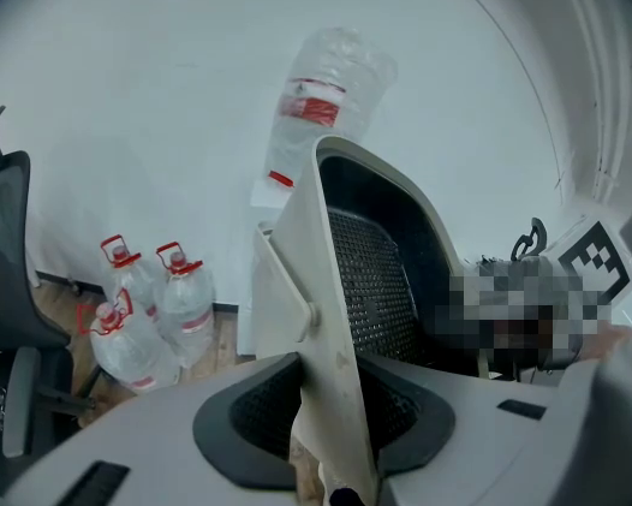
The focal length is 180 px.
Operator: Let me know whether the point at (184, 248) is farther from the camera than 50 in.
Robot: no
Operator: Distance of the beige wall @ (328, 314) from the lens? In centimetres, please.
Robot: Maybe 8.5 cm.
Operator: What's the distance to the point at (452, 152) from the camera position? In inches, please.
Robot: About 28.5 in.
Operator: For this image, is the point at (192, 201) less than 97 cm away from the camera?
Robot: yes
